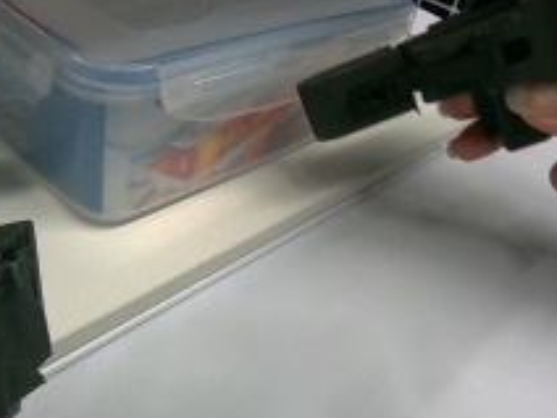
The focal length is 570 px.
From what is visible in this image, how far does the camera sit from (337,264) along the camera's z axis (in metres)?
0.245

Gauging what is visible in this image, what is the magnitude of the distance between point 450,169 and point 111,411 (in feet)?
0.781

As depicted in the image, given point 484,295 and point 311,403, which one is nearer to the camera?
point 311,403

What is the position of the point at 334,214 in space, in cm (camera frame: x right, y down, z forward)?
(2.7, 0.3, 27.2)

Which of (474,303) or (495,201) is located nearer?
(474,303)

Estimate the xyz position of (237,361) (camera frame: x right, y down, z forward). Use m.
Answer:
(-0.014, 0.052, 0.194)

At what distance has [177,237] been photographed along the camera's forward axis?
0.711 ft

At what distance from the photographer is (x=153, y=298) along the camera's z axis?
197mm

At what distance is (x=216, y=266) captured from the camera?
219 mm

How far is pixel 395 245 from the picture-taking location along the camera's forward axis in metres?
0.264

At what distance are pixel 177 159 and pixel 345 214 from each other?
0.096 metres

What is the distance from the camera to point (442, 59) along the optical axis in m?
0.203

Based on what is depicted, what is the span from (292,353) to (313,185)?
0.293 feet

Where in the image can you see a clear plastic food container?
[143,53]

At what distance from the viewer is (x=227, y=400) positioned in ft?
0.592

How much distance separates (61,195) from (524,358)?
0.191 m

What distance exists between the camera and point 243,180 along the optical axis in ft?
0.838

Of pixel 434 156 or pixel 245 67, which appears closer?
pixel 245 67
